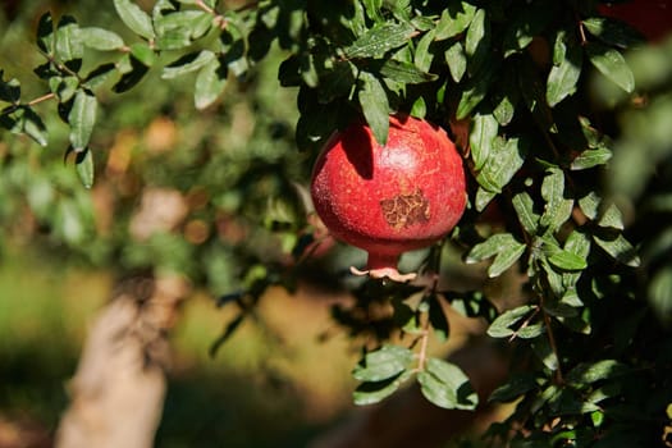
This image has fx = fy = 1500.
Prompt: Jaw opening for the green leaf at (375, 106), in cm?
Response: 1.4

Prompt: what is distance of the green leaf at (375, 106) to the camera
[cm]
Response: 79.7

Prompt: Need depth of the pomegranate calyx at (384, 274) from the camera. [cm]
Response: 87.7

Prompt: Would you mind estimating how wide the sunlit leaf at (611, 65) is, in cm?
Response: 1.4

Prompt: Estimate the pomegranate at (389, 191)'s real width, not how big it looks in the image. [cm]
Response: 8.3

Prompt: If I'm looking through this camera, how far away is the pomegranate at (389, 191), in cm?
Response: 82.9

